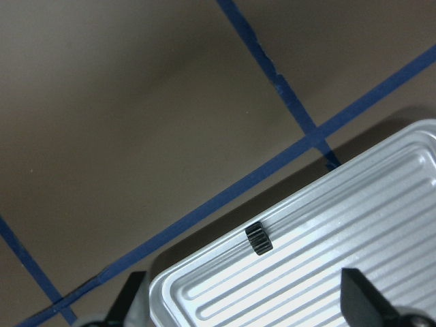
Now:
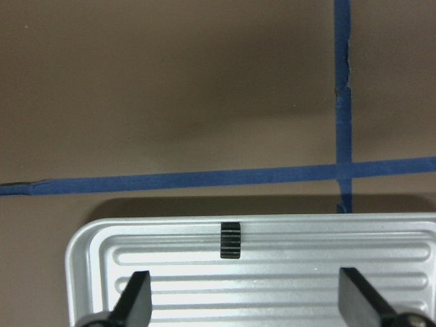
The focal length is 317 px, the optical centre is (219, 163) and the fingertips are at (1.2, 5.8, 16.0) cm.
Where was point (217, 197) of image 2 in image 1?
[232, 211]
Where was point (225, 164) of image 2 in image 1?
[224, 184]
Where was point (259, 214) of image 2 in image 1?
[270, 206]
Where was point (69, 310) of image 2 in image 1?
out of view
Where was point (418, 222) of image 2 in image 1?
[399, 141]
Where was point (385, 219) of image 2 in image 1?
[371, 154]
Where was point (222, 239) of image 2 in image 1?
[251, 241]
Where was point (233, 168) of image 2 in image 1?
[231, 183]
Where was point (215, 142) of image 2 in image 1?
[207, 172]
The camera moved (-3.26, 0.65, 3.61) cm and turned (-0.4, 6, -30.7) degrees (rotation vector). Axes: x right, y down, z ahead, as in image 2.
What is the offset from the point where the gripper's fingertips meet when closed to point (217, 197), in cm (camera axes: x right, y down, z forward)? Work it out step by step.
In image 1: (232, 211)
Lens distortion: small
With the camera's turn undone = (232, 211) rotated by (0.4, -6, 30.7) degrees = (174, 200)
Shift in x = 174 - 217 = -43 px
Pixels from centre = 174 - 219 = -45 px
Depth = (focal length * move right - pixels from centre * move ahead) / shift = (317 * (-3.26) - (-45) * 3.61) / (-43) = (-1033.42 - (-162.45)) / (-43) = -870.97 / (-43) = 20.3 cm
Right of the camera = (x - centre x) * depth / focal length = (217 - 219) * 20.3 / 317 = -0.1 cm
Down from the camera = (y - centre y) * depth / focal length = (197 - 163) * 20.3 / 317 = 2.2 cm
Offset = (right, down, depth) - fingertips = (-0.1, 2.2, 20.3) - (1.2, 5.8, 16.0) = (-1.3, -3.6, 4.3) cm
Between the fingers? no
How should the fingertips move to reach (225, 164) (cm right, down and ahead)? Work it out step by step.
In image 1: (224, 184)
Lens distortion: small
With the camera's turn undone = (224, 184) rotated by (0.4, -6, 30.7) degrees = (181, 173)
Shift in x = 181 - 225 = -44 px
Pixels from centre = 181 - 219 = -38 px
Depth = (focal length * move right - pixels from centre * move ahead) / shift = (317 * (-3.26) - (-38) * 3.61) / (-44) = (-1033.42 - (-137.18)) / (-44) = -896.24 / (-44) = 20.4 cm
Right of the camera = (x - centre x) * depth / focal length = (225 - 219) * 20.4 / 317 = 0.4 cm
Down from the camera = (y - centre y) * depth / focal length = (164 - 163) * 20.4 / 317 = 0.1 cm
Offset = (right, down, depth) - fingertips = (0.4, 0.1, 20.4) - (1.2, 5.8, 16.0) = (-0.8, -5.7, 4.4) cm
Between the fingers? no
